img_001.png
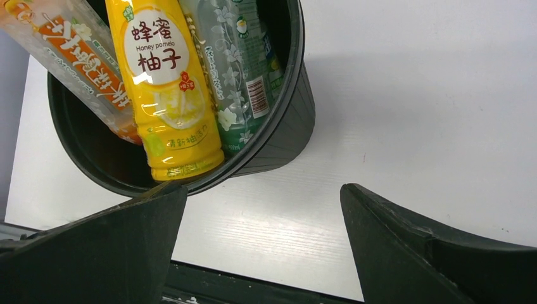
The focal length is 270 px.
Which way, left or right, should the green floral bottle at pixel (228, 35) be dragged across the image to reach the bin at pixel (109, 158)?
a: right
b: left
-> b
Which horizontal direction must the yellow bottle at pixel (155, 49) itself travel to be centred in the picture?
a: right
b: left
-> a
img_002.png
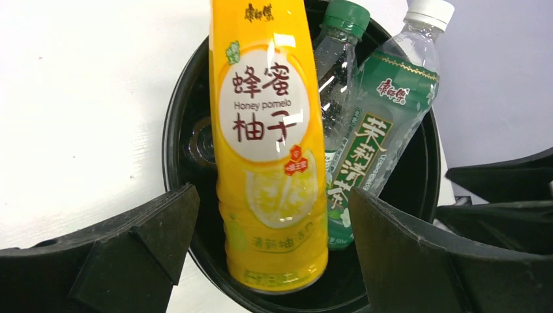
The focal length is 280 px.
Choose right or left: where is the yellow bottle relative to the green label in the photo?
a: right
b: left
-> b
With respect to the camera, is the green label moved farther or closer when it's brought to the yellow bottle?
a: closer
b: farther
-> a
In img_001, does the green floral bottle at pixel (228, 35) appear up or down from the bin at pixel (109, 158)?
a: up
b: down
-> a
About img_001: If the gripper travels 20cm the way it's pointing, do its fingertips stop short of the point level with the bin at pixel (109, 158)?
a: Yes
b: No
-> b
